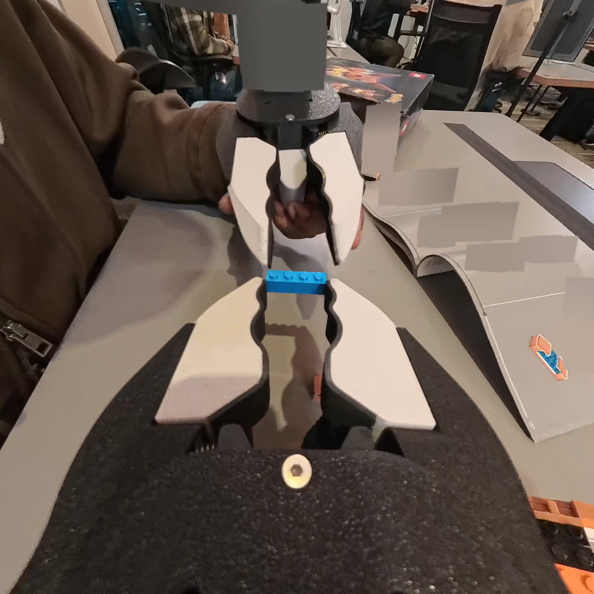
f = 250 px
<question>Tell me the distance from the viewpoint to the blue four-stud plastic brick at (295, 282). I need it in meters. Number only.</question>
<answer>0.132</answer>
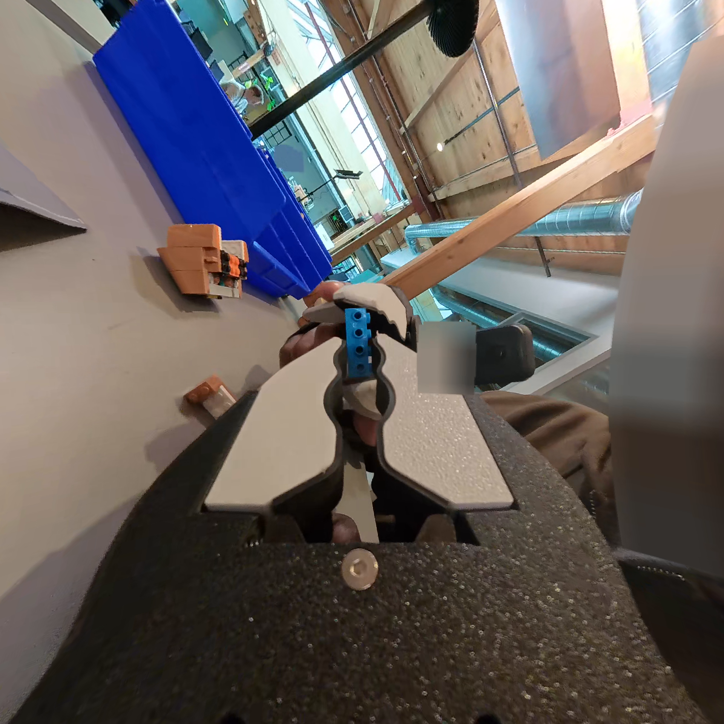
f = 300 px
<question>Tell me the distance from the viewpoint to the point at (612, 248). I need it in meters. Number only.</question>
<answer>2.952</answer>
